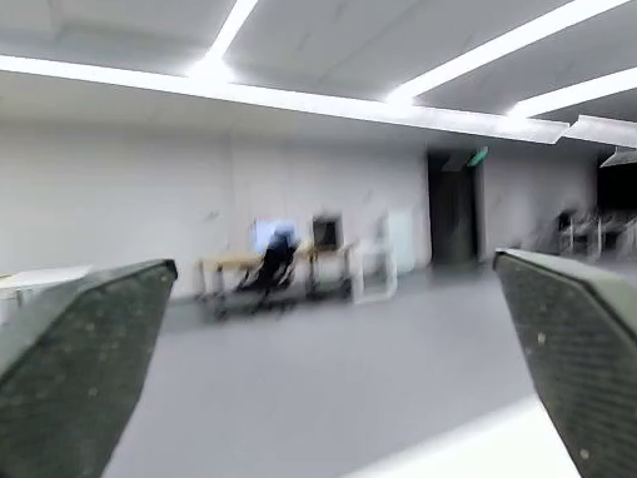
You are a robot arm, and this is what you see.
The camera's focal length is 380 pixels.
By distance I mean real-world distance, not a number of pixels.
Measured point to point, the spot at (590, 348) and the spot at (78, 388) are 3 in apart.
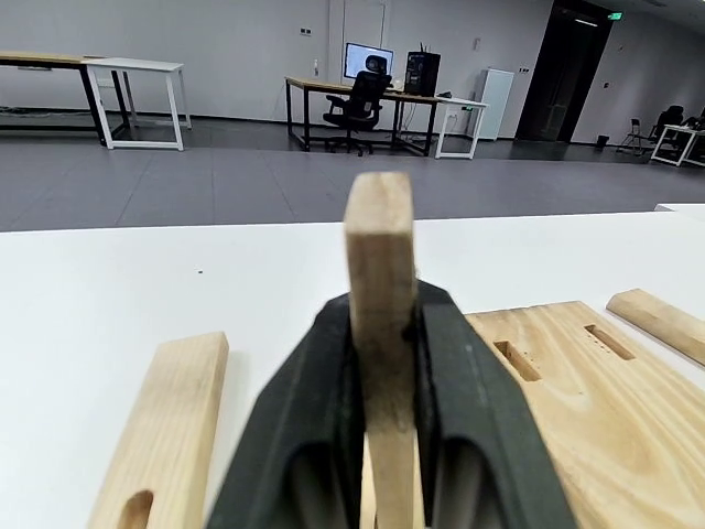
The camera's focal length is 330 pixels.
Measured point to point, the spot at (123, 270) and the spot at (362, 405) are 13 in apart.
